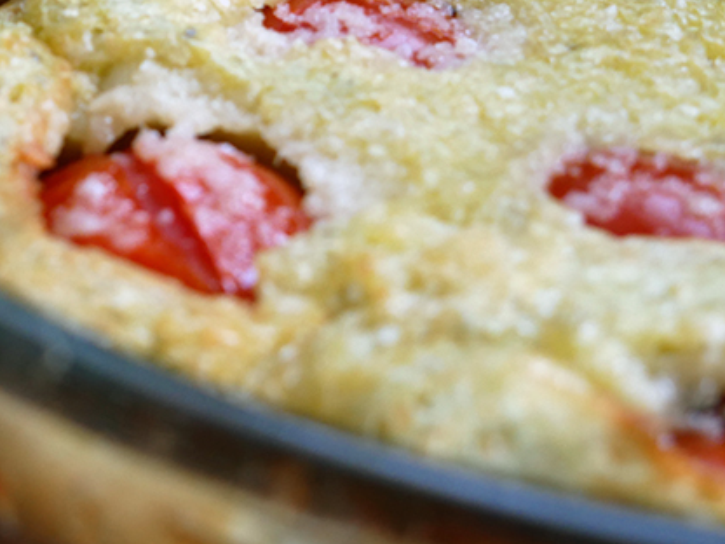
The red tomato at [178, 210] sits 25 cm from the camera.
